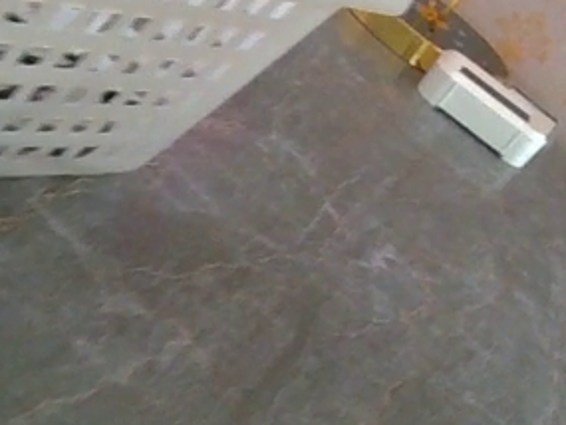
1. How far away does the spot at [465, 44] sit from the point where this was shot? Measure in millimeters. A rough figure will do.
Approximately 620 mm.
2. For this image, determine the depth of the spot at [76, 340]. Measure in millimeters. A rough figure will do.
Approximately 205 mm.
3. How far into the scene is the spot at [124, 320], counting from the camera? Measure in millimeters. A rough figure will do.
Approximately 220 mm.
